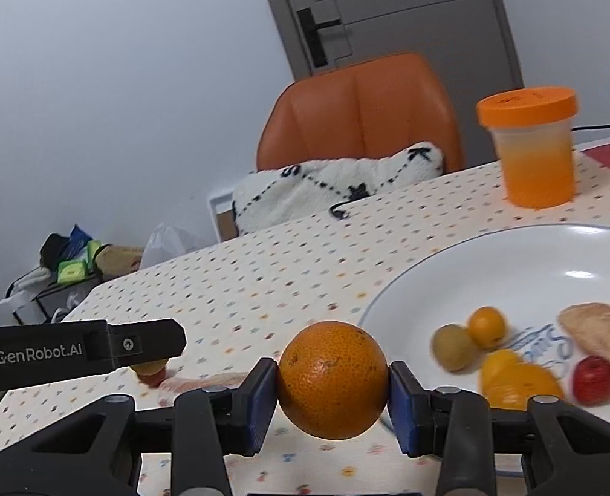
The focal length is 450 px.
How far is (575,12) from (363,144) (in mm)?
788

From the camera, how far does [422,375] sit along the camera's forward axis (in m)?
0.246

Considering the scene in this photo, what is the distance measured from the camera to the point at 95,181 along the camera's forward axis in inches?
71.28

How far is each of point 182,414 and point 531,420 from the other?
0.072 m

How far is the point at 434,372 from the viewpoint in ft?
0.810

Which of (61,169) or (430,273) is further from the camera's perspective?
(61,169)

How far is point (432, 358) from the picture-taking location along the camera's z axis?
0.842ft

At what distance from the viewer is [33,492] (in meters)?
0.051

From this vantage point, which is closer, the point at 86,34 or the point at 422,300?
the point at 422,300

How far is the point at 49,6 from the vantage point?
1.507 metres

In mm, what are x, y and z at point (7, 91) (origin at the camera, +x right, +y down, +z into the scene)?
(-1361, -716, 1645)

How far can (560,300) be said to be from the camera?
255mm

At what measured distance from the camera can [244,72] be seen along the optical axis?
1.636 meters

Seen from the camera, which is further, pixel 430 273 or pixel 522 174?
pixel 522 174

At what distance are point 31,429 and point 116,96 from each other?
1633 millimetres

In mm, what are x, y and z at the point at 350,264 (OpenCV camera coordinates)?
(43, 15, 424)

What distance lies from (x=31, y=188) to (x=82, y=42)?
0.712 m
